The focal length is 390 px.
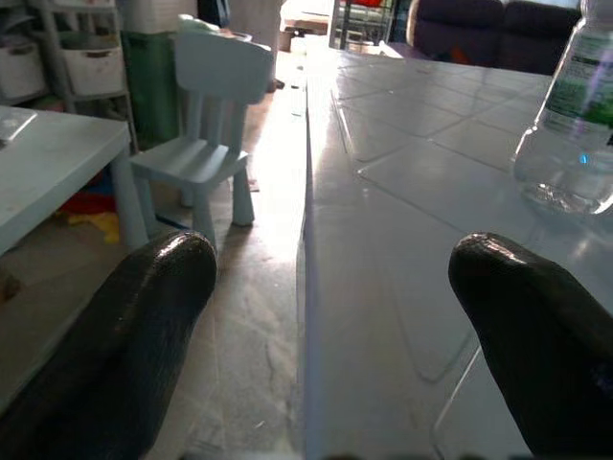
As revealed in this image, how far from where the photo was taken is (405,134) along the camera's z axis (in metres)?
0.35

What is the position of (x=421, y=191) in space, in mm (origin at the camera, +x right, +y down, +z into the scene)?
(69, -23, 243)

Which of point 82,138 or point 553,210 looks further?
point 82,138

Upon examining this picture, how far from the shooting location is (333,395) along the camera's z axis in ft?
0.38

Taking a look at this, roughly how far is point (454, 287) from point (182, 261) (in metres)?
0.07

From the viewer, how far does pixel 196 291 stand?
93mm

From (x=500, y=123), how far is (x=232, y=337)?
840 mm

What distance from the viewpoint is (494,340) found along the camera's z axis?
86mm

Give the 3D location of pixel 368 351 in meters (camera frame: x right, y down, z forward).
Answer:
(0.019, 0.041, 0.131)

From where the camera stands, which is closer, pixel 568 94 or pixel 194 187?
pixel 568 94

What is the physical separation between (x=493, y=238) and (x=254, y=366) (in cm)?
95.9

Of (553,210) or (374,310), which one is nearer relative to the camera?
(374,310)

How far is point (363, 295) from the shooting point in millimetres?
154

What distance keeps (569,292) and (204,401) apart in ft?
3.07

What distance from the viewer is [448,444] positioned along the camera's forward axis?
0.340 ft

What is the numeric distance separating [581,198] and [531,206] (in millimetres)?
27

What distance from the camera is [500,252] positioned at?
86 mm

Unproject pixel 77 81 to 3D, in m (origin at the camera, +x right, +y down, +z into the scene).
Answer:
(-0.818, -0.511, 1.370)

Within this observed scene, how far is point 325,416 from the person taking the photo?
109 mm

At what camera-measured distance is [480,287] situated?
90 millimetres

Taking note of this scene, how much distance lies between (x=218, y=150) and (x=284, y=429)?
0.89m

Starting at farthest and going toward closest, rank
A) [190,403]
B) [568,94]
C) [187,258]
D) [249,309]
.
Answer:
[249,309], [190,403], [568,94], [187,258]

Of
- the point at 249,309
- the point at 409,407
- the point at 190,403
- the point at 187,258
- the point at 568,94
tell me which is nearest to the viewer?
the point at 187,258
